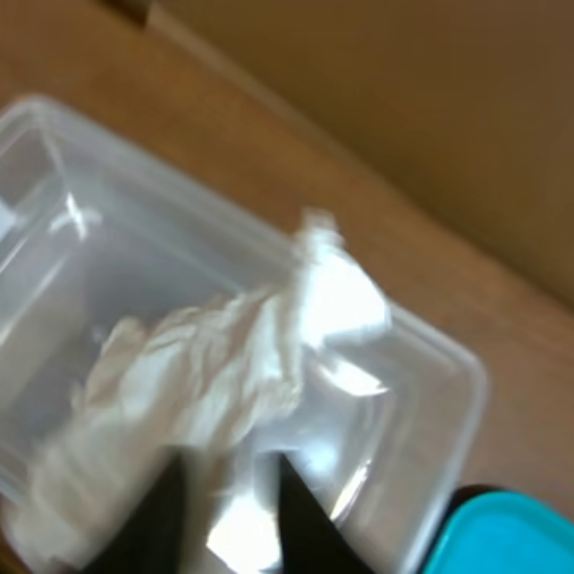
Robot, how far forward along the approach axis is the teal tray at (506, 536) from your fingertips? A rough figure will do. 17 centimeters
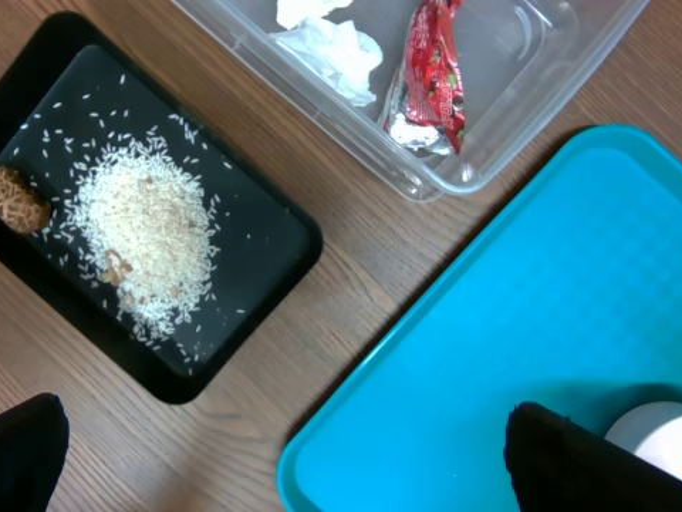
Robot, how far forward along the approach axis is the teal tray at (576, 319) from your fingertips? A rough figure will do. 25 centimeters
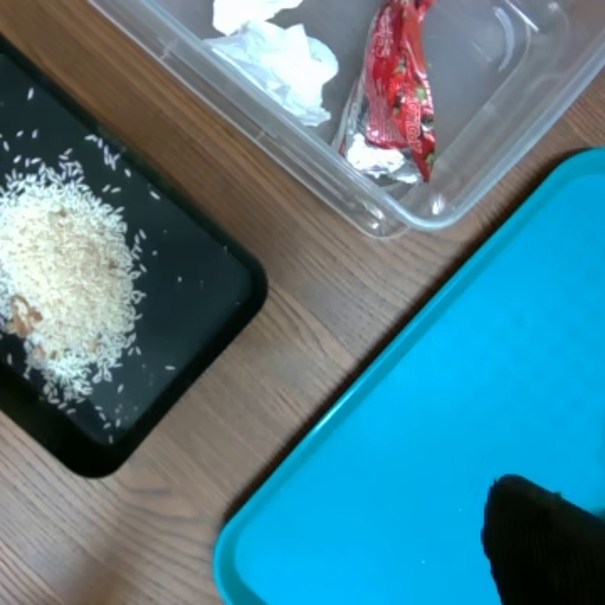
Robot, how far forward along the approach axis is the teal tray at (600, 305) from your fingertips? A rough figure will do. 26 centimeters
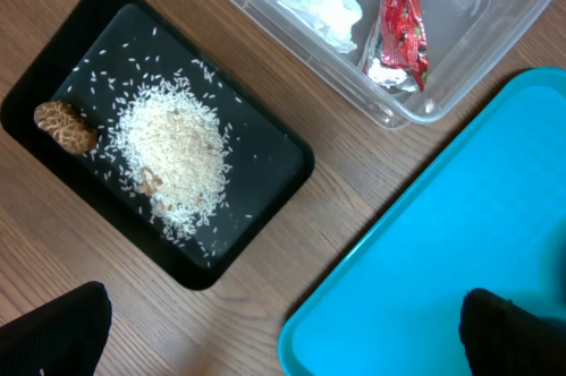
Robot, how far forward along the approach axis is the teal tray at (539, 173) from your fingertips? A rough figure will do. 26 centimeters
